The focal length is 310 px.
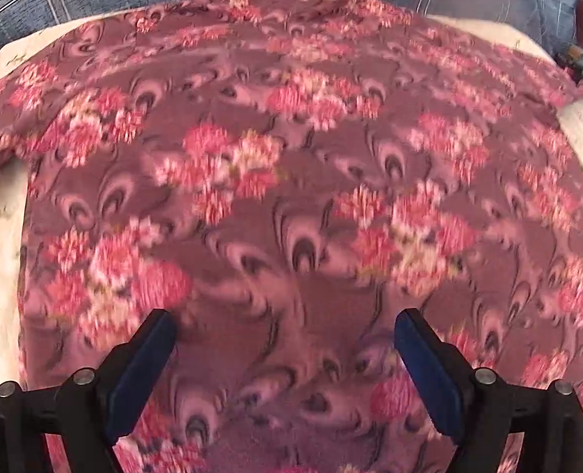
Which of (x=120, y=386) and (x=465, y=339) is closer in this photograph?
(x=120, y=386)

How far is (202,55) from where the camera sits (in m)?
0.179

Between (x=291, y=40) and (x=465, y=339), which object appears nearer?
(x=465, y=339)

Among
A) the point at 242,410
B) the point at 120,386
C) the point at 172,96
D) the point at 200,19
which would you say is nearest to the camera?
the point at 120,386

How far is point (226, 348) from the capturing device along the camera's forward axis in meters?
0.110

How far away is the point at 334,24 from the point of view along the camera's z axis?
0.238 m

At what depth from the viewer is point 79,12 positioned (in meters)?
0.203

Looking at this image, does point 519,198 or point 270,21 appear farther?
point 270,21

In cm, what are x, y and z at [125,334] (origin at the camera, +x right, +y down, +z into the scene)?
(-6.5, 3.9, 10.6)

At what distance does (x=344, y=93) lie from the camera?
0.181 meters

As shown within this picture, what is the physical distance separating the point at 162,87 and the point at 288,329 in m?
0.155

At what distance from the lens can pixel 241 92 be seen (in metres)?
0.167

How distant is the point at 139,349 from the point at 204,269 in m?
0.047

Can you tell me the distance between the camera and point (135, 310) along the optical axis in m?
0.110

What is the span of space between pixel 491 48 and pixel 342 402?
432 mm

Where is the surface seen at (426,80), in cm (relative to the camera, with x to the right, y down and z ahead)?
(10.9, -12.4, 20.8)

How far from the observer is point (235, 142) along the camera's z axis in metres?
0.150

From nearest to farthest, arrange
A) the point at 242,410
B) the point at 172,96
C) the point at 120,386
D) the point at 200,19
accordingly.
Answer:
the point at 120,386 → the point at 242,410 → the point at 172,96 → the point at 200,19

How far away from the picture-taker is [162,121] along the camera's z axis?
150 mm

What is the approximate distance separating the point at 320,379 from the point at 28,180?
18.4 centimetres

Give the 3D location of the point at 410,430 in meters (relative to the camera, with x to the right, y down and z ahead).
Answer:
(0.049, 0.080, 0.102)

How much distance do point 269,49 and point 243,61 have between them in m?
0.026

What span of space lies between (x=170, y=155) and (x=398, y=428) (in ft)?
0.529
